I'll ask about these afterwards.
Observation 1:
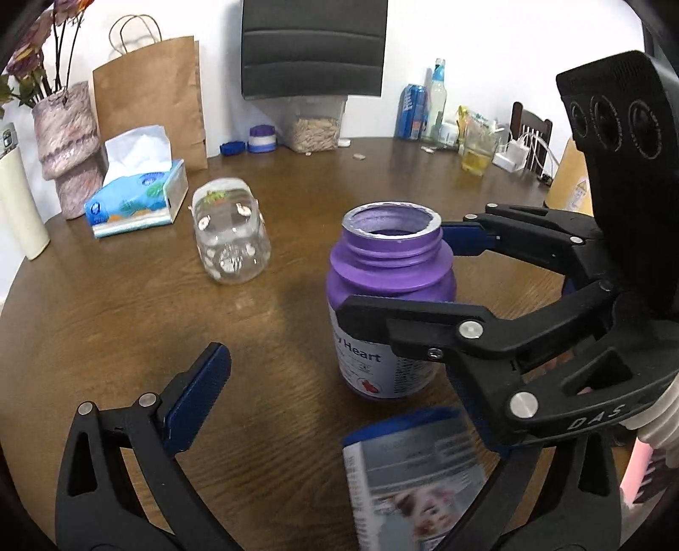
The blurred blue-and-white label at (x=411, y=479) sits 0.072 m from the camera.
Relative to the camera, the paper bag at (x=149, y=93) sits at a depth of 0.276 m.
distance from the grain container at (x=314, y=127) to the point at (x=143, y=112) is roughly 0.327 m
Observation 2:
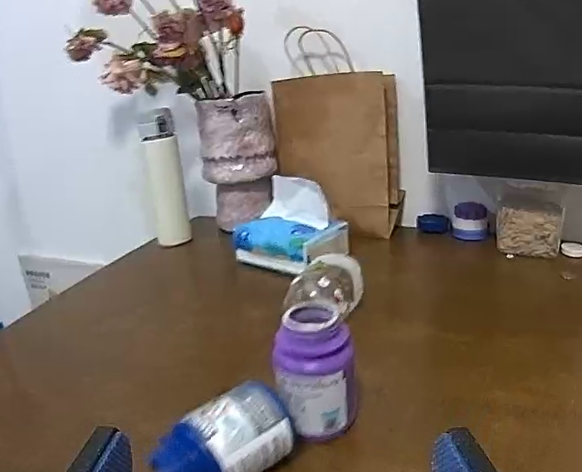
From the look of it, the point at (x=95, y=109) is 1.105 m from the camera.
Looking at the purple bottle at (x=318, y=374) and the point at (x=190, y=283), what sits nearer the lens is the purple bottle at (x=318, y=374).
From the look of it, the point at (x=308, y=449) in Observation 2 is 0.373 m from the camera.
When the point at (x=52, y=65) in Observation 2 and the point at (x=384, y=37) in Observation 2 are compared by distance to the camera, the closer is the point at (x=384, y=37) in Observation 2.
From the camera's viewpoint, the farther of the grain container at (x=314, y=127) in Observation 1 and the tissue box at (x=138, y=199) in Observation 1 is the grain container.
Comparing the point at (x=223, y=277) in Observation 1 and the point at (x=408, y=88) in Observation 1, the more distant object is the point at (x=408, y=88) in Observation 1.
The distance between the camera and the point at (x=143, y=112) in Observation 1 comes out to 0.290 m.
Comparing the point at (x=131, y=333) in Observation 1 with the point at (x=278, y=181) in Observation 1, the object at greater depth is the point at (x=278, y=181) in Observation 1.
